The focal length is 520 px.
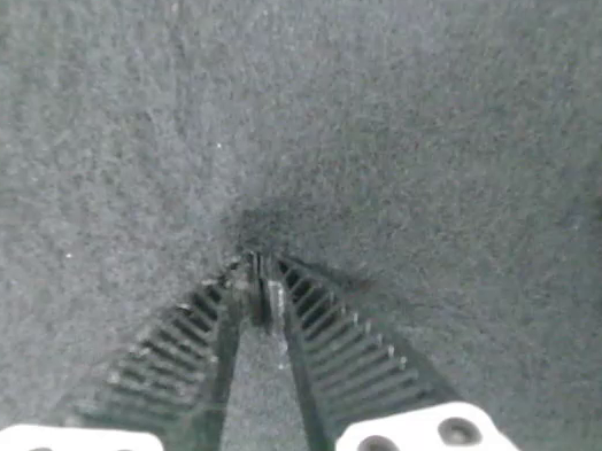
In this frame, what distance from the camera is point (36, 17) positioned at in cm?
11.2

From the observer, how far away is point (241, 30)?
11.5 centimetres

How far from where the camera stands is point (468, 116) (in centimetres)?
12.4

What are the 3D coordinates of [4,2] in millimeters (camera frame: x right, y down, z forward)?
(-64, -48, 111)

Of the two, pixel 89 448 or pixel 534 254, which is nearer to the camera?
pixel 89 448

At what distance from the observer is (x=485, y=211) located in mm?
132

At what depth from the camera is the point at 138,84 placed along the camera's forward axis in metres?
0.118

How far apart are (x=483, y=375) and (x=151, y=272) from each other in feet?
0.311

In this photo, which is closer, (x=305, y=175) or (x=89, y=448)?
(x=89, y=448)

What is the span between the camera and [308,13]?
11.4 cm

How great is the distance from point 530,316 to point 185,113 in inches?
4.11

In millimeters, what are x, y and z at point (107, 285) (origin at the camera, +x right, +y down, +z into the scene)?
(-49, 15, 134)

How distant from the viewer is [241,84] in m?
0.119

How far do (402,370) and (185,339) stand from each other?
0.125ft

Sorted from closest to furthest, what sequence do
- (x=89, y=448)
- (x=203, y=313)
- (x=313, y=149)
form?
(x=89, y=448) < (x=203, y=313) < (x=313, y=149)

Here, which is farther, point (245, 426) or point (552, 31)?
point (245, 426)

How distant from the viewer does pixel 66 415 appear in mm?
80

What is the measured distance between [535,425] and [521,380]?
0.016 metres

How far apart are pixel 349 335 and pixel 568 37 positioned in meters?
0.085

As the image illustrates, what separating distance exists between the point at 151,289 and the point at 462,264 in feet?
0.265

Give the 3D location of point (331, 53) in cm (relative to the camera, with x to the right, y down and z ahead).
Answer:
(0.7, -3.9, 11.7)

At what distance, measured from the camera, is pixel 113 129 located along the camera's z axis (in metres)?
0.121

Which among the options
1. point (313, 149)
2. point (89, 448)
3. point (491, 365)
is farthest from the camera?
point (491, 365)
